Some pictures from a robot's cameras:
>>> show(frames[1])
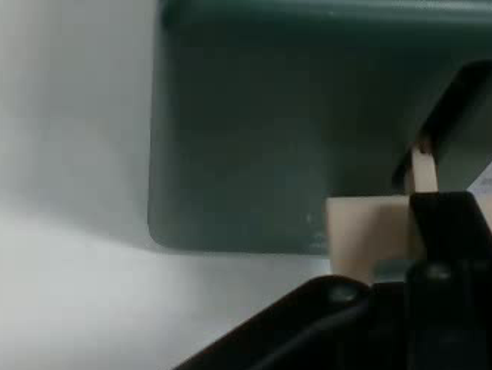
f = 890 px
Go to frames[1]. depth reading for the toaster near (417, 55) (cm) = 17.7
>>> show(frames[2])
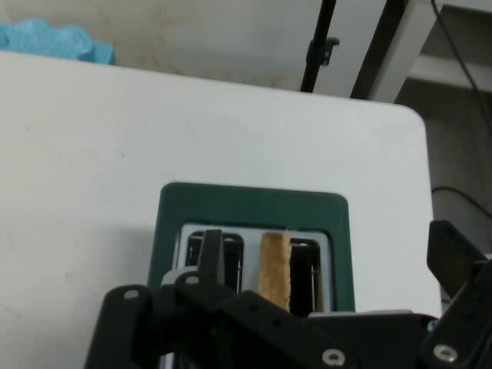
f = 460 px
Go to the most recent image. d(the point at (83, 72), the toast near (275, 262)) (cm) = 43.7
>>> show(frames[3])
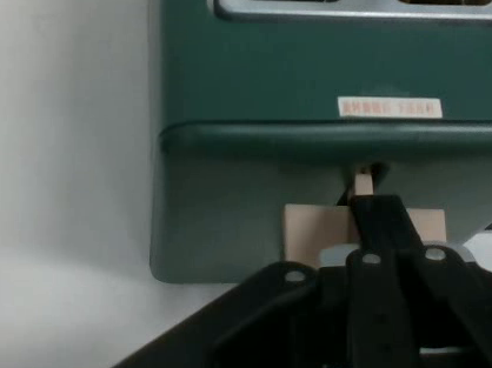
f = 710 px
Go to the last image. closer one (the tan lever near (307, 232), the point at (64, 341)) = tan lever near (307, 232)
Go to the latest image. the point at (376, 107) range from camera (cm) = 21.1
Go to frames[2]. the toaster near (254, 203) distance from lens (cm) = 30.7
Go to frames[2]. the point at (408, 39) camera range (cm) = 95.2
